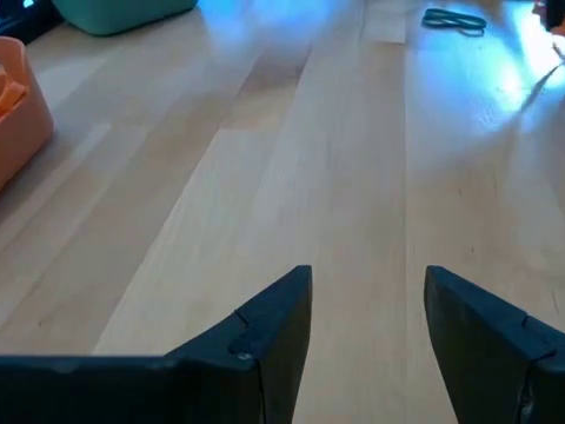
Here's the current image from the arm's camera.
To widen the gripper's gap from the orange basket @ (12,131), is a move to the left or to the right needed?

right

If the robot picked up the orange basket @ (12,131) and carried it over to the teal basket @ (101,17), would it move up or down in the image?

up

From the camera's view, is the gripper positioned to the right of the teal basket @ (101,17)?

Yes

